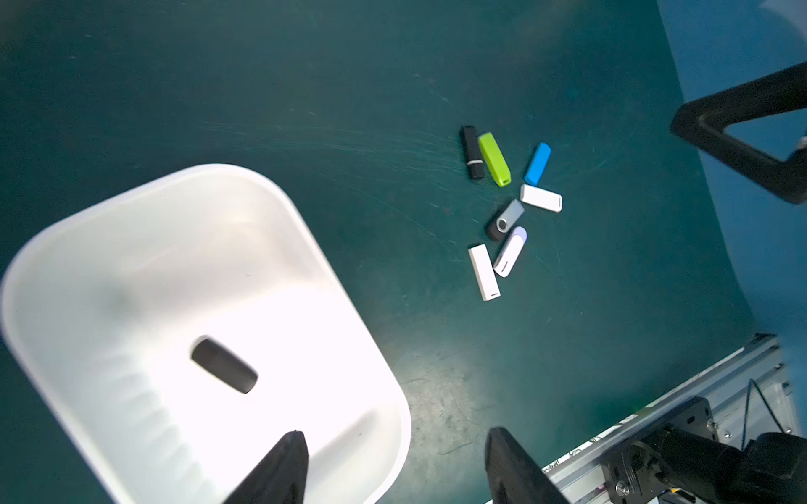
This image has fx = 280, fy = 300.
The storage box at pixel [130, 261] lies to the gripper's left.
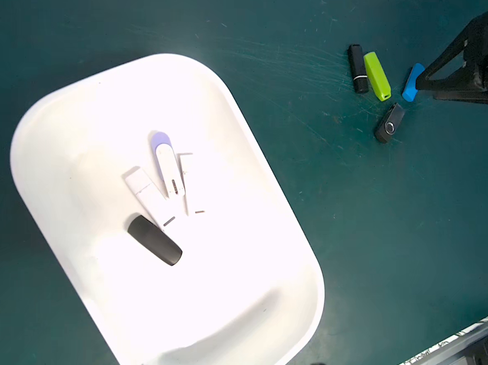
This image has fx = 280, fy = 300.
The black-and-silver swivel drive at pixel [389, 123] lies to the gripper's right.
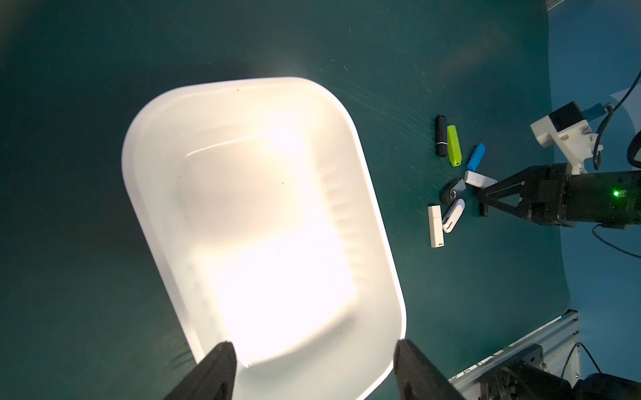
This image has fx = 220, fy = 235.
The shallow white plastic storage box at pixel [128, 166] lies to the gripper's left.
